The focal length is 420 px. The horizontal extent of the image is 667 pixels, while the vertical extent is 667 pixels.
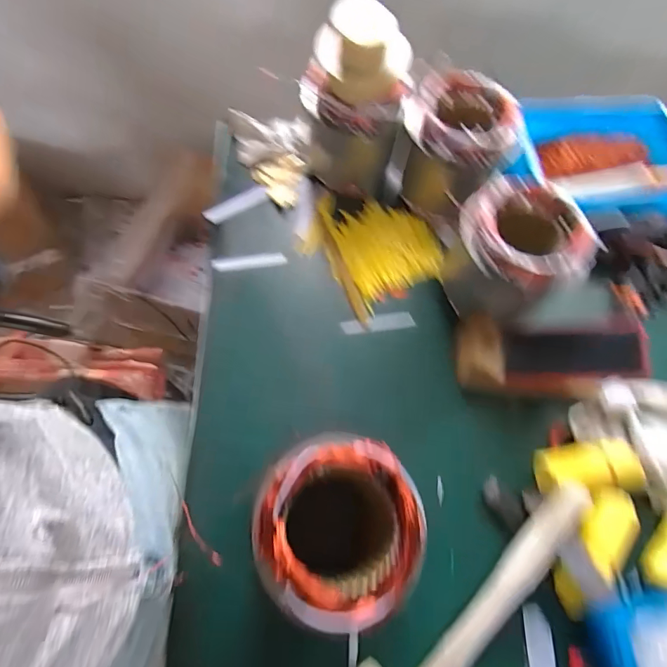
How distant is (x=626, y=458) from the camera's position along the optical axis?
1.747ft

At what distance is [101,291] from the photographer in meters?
0.96

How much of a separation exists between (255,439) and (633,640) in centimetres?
59.0

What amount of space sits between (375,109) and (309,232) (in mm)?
213

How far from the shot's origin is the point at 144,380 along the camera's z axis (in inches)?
31.02

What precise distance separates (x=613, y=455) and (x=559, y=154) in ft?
1.62

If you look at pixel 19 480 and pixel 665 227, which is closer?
pixel 19 480

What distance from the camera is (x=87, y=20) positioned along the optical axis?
3.842ft

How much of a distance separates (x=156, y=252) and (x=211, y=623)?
3.223 ft

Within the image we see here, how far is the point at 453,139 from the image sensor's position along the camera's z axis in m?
0.57

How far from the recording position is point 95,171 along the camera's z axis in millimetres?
1407

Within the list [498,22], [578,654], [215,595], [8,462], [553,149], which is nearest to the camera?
[8,462]

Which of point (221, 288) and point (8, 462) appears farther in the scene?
point (221, 288)

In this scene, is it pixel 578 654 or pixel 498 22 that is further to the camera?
pixel 498 22

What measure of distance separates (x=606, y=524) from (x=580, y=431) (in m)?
0.12

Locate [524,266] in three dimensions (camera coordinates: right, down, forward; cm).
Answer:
(22.2, -7.8, 48.4)

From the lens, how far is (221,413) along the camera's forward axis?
0.81 meters

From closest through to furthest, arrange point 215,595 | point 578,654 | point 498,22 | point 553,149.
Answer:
1. point 578,654
2. point 215,595
3. point 553,149
4. point 498,22

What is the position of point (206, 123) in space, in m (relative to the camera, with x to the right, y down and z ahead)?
(-0.359, -0.594, 1.181)

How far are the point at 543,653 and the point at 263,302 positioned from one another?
0.64 metres

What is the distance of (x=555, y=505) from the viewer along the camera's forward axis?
49.0 cm

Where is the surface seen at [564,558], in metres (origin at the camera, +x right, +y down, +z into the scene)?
(0.263, 0.257, 0.475)

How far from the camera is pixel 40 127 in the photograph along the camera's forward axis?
1.28 metres
